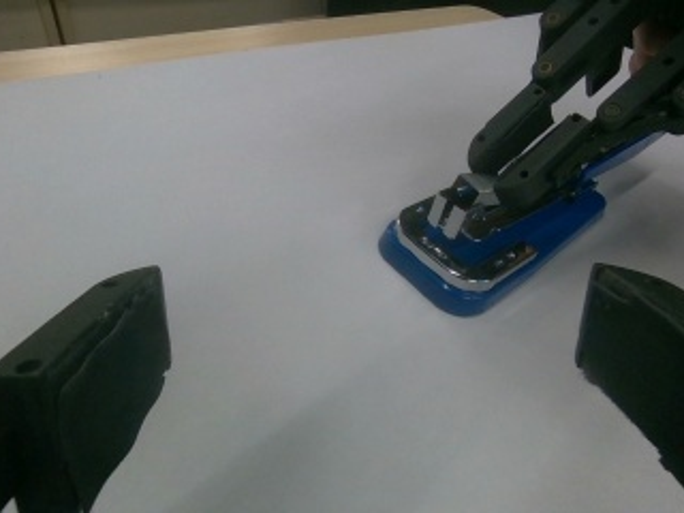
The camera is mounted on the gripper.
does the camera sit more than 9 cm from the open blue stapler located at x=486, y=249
Yes

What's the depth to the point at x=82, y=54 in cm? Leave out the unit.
35.9

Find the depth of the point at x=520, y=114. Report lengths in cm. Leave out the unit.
18.8

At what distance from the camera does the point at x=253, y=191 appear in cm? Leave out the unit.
23.7

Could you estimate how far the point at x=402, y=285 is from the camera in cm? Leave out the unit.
20.5

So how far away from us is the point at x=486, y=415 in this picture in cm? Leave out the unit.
16.6

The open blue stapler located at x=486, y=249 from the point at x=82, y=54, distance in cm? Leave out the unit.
34.9

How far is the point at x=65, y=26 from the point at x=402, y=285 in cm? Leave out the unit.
142.0

